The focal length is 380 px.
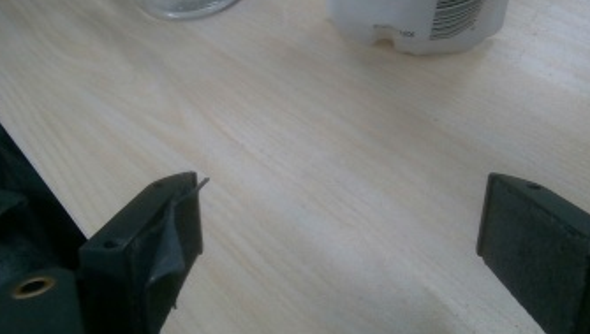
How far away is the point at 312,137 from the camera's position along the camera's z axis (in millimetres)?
168

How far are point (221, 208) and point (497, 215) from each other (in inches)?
4.06

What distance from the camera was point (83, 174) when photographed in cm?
17.4

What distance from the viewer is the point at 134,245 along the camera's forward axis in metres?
0.064

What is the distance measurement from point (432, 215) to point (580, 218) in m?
0.073

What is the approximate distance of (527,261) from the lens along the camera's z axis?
0.074m

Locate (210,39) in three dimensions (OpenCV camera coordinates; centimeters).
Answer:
(-4.8, -7.3, 21.9)

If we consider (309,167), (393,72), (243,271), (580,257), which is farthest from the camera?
(393,72)

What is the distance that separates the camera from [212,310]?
0.429 feet

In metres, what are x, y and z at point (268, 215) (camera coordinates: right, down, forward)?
(-0.010, 0.019, 0.149)

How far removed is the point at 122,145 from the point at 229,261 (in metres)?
0.083

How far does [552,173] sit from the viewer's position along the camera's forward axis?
0.142 meters

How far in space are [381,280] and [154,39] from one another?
18.7 cm

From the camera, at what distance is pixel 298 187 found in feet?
0.507

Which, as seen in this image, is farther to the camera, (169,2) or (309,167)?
(169,2)

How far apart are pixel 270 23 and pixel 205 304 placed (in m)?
0.159

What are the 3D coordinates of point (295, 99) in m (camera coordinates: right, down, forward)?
(0.000, -0.032, 0.183)

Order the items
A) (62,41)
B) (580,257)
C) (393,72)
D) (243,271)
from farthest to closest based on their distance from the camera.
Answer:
(62,41)
(393,72)
(243,271)
(580,257)

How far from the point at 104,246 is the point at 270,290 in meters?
0.080

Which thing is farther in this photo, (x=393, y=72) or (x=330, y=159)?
(x=393, y=72)

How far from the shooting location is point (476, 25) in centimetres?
17.8

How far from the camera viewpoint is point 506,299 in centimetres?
11.9
